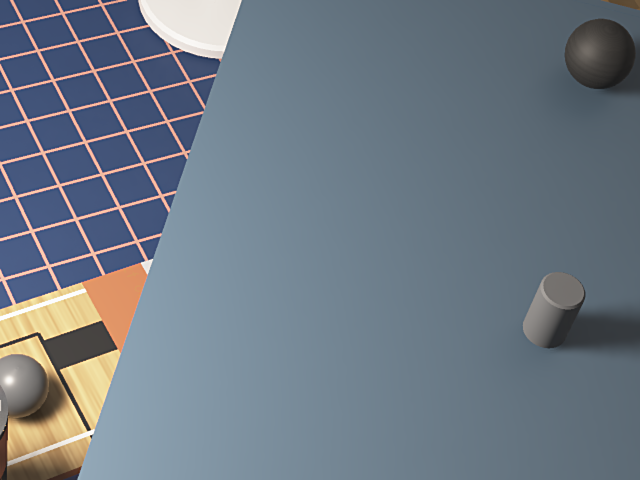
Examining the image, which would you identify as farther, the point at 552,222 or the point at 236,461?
the point at 552,222

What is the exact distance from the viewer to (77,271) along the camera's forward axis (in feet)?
3.567

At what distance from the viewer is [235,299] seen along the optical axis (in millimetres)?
787

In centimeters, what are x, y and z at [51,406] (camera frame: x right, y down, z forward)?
(-17.1, 10.6, 101.8)

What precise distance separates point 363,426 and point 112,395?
4.65 inches

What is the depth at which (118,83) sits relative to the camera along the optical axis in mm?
1201

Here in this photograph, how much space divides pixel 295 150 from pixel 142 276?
272 mm

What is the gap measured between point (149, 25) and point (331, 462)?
23.04 inches

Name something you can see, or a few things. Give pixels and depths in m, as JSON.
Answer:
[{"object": "ball", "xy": [600, 53], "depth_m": 0.891}]

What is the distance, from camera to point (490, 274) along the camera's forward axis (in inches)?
32.39

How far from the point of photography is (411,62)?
91.0 centimetres

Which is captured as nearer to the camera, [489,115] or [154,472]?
[154,472]

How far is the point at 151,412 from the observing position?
0.739 m

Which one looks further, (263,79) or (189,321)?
(263,79)

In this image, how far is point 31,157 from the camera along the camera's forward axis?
114.3 centimetres

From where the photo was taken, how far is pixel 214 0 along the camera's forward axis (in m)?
1.253

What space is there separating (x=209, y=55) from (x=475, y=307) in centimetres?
48.3

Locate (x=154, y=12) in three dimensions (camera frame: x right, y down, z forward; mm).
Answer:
(-128, -175, 1234)
